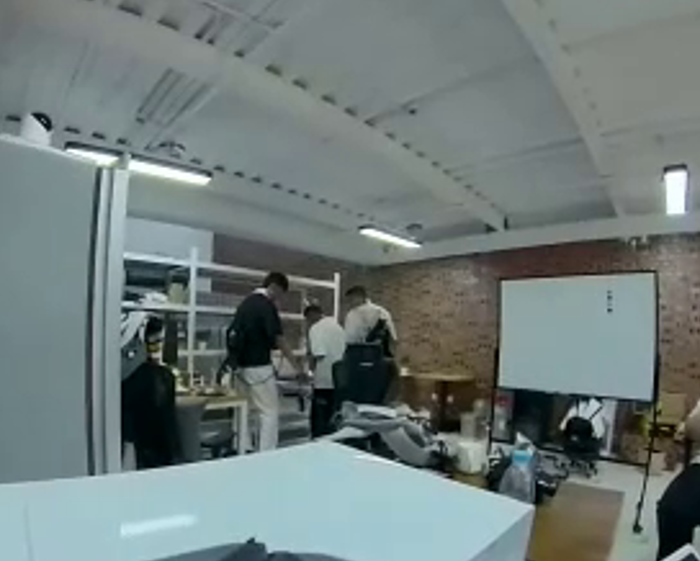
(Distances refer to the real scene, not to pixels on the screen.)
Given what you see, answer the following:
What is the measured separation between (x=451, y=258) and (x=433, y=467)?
588.3 cm

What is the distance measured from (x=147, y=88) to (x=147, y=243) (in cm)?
265.4

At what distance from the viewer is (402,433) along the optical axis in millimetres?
1614

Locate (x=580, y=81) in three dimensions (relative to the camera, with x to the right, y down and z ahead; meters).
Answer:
(1.987, -1.728, 3.097)

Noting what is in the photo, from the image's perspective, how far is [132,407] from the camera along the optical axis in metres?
1.870

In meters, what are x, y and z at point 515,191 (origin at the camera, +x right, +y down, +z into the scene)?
(2.450, -1.337, 5.751)

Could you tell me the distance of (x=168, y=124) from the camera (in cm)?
395.0

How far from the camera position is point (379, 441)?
5.389ft

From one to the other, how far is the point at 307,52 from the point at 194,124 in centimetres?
166.4

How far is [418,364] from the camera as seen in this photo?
708.1 cm

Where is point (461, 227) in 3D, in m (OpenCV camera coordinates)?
(1.969, -0.945, 6.969)

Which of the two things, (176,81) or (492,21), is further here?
(176,81)

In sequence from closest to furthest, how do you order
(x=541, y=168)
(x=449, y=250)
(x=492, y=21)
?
(x=492, y=21) < (x=541, y=168) < (x=449, y=250)

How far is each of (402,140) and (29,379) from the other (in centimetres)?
450.1

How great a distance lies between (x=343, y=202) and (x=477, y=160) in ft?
7.709

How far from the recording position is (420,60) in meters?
3.155

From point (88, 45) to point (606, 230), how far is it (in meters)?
7.035

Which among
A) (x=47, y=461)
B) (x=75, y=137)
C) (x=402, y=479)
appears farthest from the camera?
(x=75, y=137)

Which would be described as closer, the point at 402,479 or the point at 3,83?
the point at 402,479

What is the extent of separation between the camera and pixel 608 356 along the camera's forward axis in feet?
11.360

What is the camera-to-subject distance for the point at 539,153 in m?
4.524

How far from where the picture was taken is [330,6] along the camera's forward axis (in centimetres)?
257.0

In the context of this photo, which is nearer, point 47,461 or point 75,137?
point 47,461
